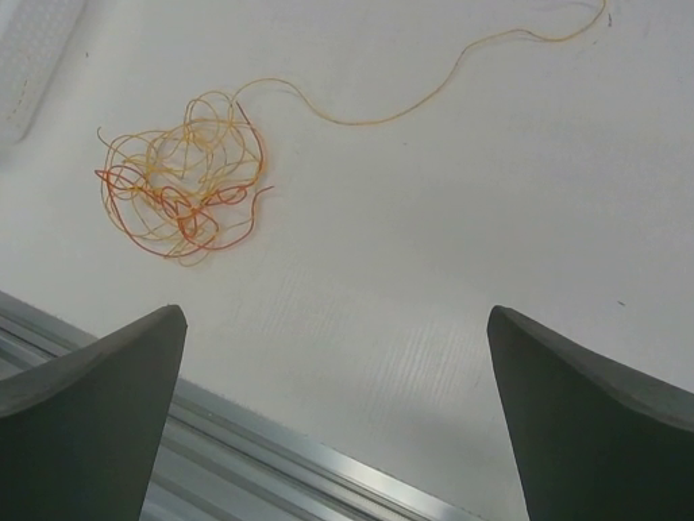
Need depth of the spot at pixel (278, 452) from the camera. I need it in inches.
The depth is 16.8 inches.
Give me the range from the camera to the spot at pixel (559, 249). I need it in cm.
Somewhere near 42.2 centimetres.
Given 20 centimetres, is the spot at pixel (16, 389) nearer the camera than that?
Yes
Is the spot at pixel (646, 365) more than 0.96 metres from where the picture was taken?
No
